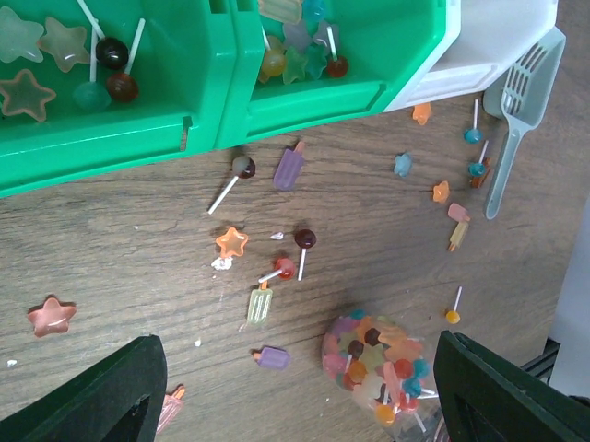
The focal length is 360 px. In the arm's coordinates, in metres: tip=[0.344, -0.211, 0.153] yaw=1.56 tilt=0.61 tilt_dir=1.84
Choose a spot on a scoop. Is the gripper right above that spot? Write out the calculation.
Scoop: pixel (517, 98)
Where the gripper would land: (163, 228)
Gap right in the picture ≈ 0.377 m
Gap up in the picture ≈ 0.083 m
Picture right, in the arm's axes = (cos(yaw), sin(yaw)) = (cos(1.56), sin(1.56)) = (0.011, 1.000)
Picture up, in the arm's axes = (-sin(yaw), cos(yaw)) = (-1.000, 0.011)
Move = gap right × picture right + gap up × picture up = 0.377 × (0.011, 1.000) + 0.083 × (-1.000, 0.011) = (-0.079, 0.378) m
Target = tip + move = (0.344, -0.211) + (-0.079, 0.378) = (0.265, 0.167) m
Distance to move = √((-0.079)² + 0.378²) = 0.386 m
Lined up (within 0.02 m)? 0.386 ≥ 0.02, so no
